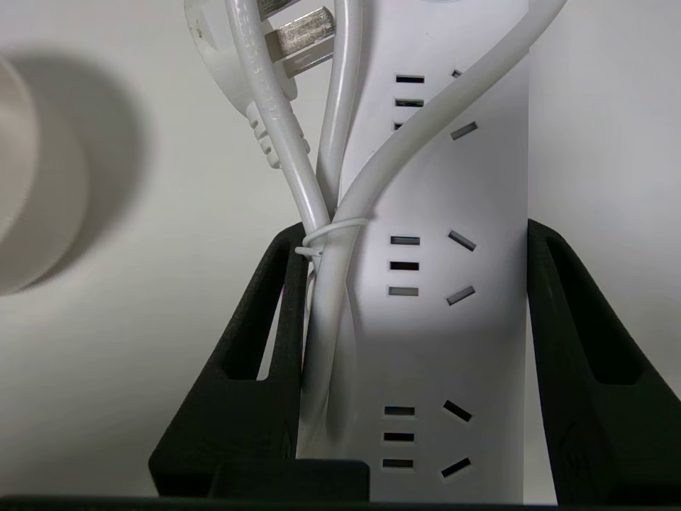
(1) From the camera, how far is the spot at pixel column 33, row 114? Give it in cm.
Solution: 19.5 centimetres
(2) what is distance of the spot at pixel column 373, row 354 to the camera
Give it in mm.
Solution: 120 millimetres
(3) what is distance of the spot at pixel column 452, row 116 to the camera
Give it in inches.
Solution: 4.8 inches
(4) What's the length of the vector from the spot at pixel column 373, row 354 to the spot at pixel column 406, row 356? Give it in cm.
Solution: 0.9 centimetres
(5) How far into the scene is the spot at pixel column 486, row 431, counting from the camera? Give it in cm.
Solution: 11.9 centimetres
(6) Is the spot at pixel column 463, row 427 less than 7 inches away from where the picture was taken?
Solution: yes
